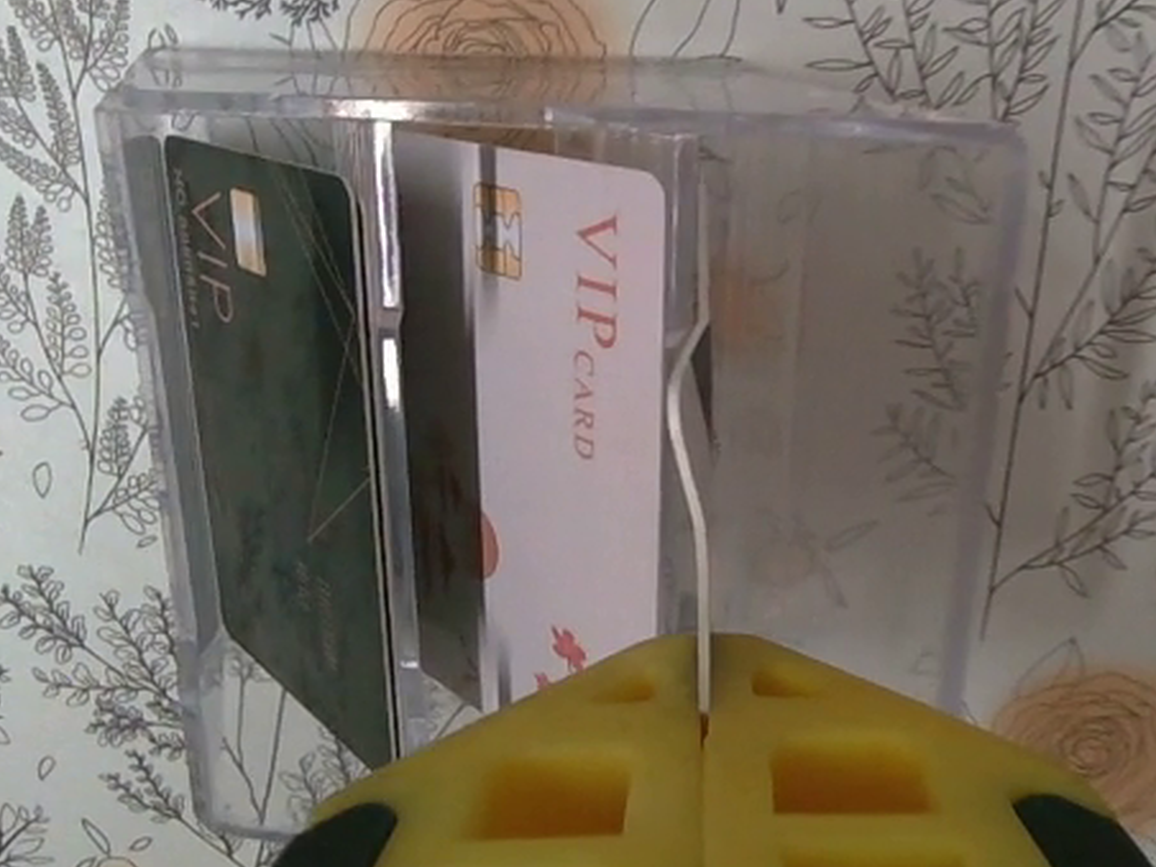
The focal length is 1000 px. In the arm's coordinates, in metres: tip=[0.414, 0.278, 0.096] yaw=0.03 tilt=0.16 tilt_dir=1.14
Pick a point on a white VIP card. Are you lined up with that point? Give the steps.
White VIP card: pixel (592, 387)
Going straight down, the gripper lands at: (679, 527)
Error right in the picture ~ -0.010 m
Error up in the picture ~ 0.016 m
Picture right, in the arm's axes = (cos(yaw), sin(yaw)) = (cos(0.03), sin(0.03)) = (1.000, 0.030)
Picture up, in the arm's axes = (-sin(yaw), cos(yaw)) = (-0.030, 1.000)
Move = error right * picture right + error up * picture up = -0.010 * (1.000, 0.030) + 0.016 * (-0.030, 1.000) = (-0.010, 0.016) m
Target = tip + move = (0.414, 0.278) + (-0.010, 0.016) = (0.404, 0.294) m
Distance to move = sqrt((-0.010)**2 + 0.016**2) = 0.019 m
Lined up (within 0.02 m)? 0.019 < 0.02, so yes
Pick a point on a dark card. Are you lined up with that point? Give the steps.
Dark card: pixel (285, 436)
Going straight down, the gripper lands at: (679, 527)
Error right in the picture ~ -0.056 m
Error up in the picture ~ 0.002 m
Picture right, in the arm's axes = (cos(yaw), sin(yaw)) = (cos(0.03), sin(0.03)) = (1.000, 0.030)
Picture up, in the arm's axes = (-sin(yaw), cos(yaw)) = (-0.030, 1.000)
Move = error right * picture right + error up * picture up = -0.056 * (1.000, 0.030) + 0.002 * (-0.030, 1.000) = (-0.056, 0.000) m
Target = tip + move = (0.414, 0.278) + (-0.056, 0.000) = (0.358, 0.278) m
Distance to move = sqrt((-0.056)**2 + 0.000**2) = 0.056 m
Lined up (within 0.02 m)? 0.056 >= 0.02, so no
